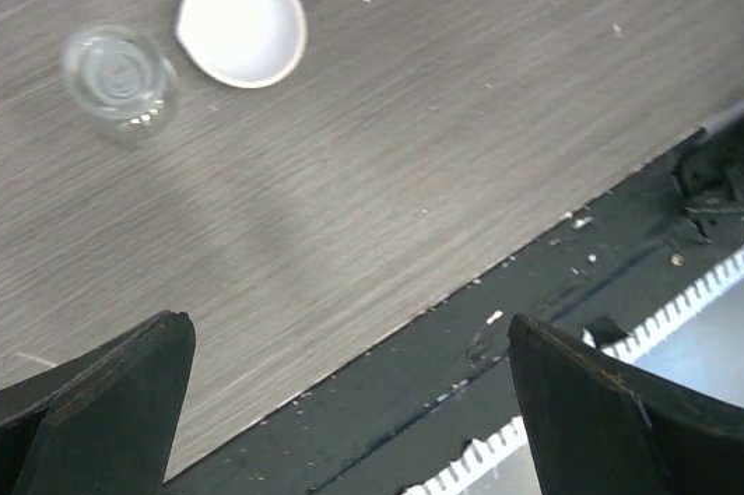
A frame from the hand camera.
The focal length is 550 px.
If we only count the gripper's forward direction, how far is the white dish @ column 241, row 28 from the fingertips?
About 8.1 inches.
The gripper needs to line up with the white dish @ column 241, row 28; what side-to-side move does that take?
Left 2.4 inches.
